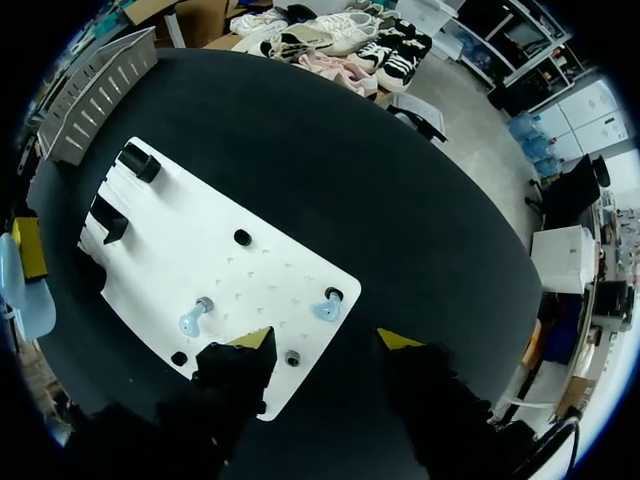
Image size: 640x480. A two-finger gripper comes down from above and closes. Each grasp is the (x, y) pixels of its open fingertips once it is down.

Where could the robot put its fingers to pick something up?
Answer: [[181, 306], [222, 319]]

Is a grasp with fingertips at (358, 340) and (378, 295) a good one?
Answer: No

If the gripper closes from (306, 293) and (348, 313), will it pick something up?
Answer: Yes

